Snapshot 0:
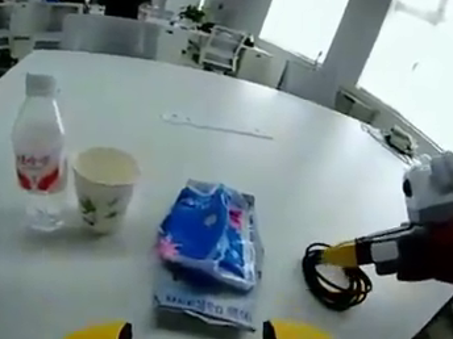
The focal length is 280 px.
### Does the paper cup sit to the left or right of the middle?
Left

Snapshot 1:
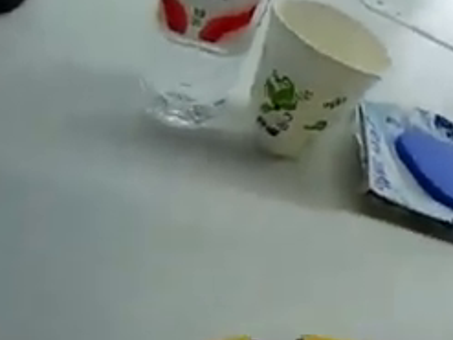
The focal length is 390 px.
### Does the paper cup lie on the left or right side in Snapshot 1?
Right

